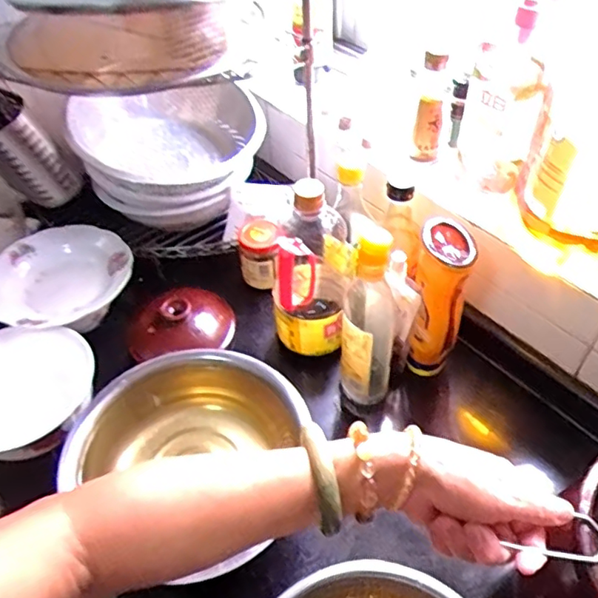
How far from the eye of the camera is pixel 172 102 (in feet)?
3.06

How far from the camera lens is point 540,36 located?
1.965ft

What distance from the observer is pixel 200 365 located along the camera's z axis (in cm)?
70.3

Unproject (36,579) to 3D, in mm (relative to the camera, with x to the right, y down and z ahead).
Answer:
(-141, 151, 308)

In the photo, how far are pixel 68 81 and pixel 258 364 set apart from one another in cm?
43.8

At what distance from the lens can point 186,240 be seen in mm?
946

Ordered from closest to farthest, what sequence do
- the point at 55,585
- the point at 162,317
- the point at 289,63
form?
1. the point at 55,585
2. the point at 162,317
3. the point at 289,63

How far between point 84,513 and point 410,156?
640 millimetres

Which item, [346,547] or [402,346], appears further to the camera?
[402,346]

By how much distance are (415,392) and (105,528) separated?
20.70 inches

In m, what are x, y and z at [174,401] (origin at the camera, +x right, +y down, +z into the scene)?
(-0.152, 0.125, 0.697)

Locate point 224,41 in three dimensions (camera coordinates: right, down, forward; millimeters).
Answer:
(-105, -365, 809)

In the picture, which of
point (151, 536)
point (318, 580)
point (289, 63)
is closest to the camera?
point (151, 536)

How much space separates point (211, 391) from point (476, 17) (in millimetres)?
846

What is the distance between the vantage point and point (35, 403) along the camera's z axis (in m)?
0.75

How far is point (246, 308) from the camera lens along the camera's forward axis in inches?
35.37

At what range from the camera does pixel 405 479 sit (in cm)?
38.7

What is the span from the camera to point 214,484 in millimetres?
373

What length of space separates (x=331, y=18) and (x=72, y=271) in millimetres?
577

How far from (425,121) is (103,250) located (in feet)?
1.61

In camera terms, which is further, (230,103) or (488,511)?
(230,103)

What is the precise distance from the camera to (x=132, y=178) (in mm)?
792
